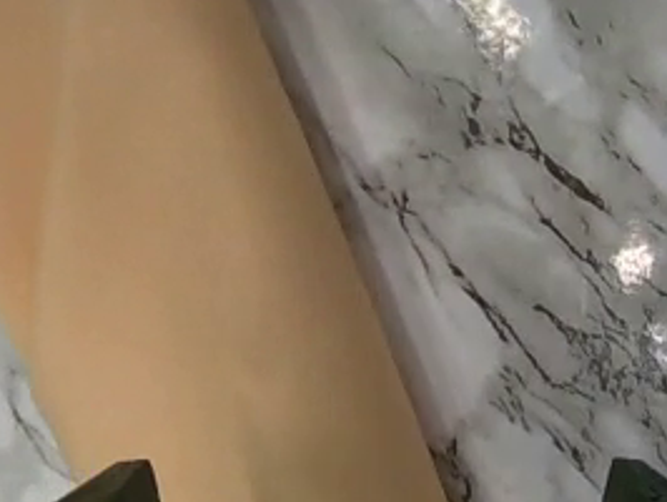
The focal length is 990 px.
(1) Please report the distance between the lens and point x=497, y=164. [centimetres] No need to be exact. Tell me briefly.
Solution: It's roughly 16 centimeters from the lens.
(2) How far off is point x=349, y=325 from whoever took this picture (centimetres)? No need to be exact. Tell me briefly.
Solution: About 17 centimeters from the camera.
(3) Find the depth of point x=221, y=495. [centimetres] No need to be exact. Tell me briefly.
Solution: Point x=221, y=495 sits about 18 centimeters away.
